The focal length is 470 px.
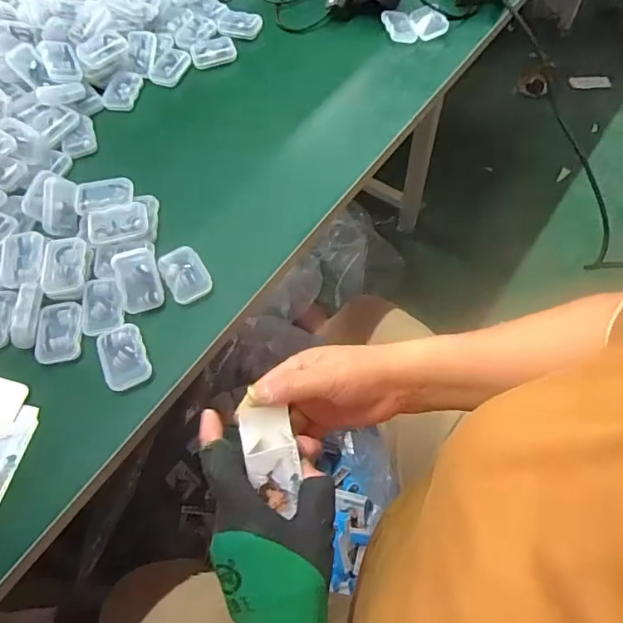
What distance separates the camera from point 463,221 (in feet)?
4.346

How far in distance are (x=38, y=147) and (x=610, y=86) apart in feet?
5.741

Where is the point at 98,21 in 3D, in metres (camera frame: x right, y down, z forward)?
(-0.251, -0.342, 0.556)

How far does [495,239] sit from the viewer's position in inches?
51.77

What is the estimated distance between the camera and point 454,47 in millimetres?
596

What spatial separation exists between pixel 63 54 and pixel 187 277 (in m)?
0.341

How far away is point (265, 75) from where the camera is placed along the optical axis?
0.611 metres

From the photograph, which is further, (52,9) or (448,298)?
(448,298)

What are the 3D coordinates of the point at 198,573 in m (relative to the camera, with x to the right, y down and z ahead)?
(-0.131, 0.305, 0.549)

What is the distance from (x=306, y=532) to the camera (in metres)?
0.333

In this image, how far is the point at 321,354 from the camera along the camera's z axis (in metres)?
0.385

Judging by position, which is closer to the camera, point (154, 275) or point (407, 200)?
point (154, 275)

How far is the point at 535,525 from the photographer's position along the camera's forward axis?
0.215 metres

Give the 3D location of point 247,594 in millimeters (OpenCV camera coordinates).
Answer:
(-43, 190, 316)

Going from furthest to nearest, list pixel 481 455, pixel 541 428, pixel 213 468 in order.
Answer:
pixel 213 468
pixel 481 455
pixel 541 428

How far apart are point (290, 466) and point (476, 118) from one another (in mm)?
1393

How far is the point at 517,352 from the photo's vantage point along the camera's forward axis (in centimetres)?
39.4

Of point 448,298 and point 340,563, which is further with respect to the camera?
point 448,298

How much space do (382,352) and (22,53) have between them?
536 millimetres

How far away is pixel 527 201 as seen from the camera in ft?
4.434

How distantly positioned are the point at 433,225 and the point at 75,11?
38.42 inches

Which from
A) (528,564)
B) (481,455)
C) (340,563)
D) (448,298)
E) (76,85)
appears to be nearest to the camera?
(528,564)

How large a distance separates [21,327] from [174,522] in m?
0.478
